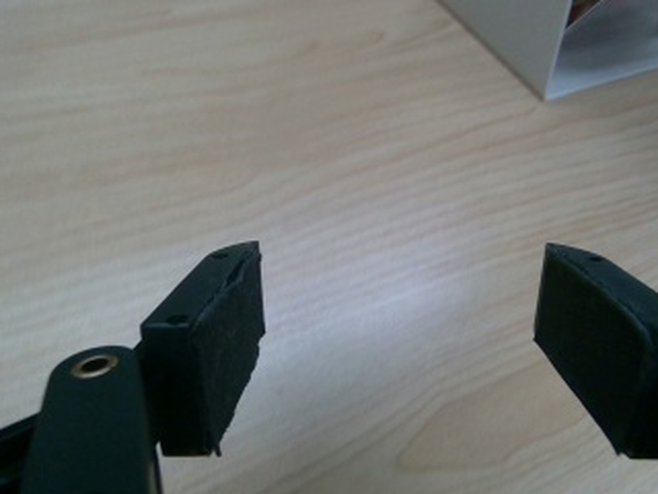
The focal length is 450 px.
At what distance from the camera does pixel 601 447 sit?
0.460 feet

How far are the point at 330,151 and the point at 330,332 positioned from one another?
3.64 inches

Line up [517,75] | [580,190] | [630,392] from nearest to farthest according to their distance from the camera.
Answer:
1. [630,392]
2. [580,190]
3. [517,75]

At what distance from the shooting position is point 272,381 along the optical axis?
15.2cm

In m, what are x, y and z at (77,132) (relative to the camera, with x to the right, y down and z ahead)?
(-0.118, -0.054, 0.217)

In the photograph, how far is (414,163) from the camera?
210 millimetres

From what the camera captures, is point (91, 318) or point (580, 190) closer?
point (91, 318)

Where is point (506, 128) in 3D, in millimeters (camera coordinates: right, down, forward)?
(93, -62, 226)

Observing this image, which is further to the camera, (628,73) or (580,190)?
(628,73)

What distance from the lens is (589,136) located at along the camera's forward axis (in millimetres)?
224

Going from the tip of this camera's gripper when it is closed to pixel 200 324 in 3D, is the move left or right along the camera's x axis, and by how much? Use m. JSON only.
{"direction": "left", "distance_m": 0.037}

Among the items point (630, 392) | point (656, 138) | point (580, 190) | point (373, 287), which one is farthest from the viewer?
point (656, 138)

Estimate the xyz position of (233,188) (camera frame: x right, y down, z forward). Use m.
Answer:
(-0.042, -0.026, 0.199)

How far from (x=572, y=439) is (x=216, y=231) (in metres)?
0.151

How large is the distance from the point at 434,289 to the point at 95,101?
19.0 centimetres

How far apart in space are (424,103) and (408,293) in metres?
0.116

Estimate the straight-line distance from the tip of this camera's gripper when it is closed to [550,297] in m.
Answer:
0.036

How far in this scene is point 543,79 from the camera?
233 mm

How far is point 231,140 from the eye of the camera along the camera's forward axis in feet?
0.710

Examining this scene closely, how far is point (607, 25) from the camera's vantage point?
28.1 centimetres

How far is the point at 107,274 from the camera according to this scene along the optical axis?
174 mm

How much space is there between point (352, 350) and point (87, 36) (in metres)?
0.238

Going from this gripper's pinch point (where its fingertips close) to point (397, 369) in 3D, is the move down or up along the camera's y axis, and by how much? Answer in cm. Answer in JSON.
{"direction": "down", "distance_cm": 3.5}

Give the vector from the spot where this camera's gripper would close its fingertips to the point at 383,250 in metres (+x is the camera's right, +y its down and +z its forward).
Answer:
(0.005, -0.006, 0.070)

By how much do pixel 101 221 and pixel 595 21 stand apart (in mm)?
318

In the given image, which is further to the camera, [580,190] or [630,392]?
[580,190]

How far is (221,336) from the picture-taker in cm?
7.9
